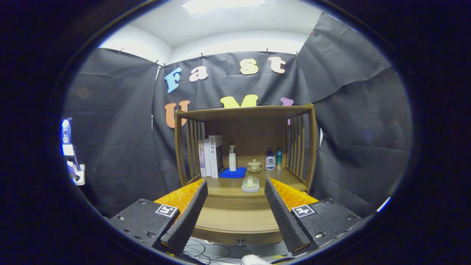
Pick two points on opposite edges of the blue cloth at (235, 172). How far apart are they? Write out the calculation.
True size: about 13.6 cm
Edges: (221, 172), (245, 172)
Size in pixels = 245 - 221 = 24 px
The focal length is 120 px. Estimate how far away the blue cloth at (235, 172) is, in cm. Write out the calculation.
Distance from the camera = focal length * true size / size in pixels = 120 * 13.6 / 24 = 68.0 cm
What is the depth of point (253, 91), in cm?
109.3
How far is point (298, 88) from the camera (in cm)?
104.9
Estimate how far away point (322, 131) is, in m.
0.881
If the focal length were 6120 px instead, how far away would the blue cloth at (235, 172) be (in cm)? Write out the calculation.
Distance from the camera = focal length * true size / size in pixels = 6120 * 13.6 / 24 = 3468.0 cm
